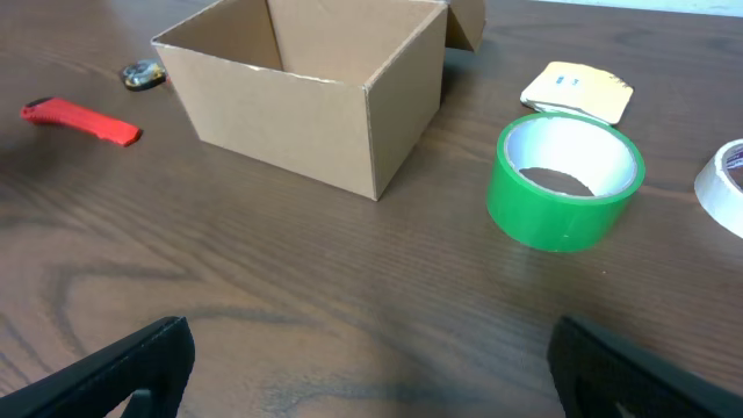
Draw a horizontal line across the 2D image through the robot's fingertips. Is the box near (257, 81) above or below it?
above
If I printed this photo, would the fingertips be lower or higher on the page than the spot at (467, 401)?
higher
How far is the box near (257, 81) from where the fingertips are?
8.0 in
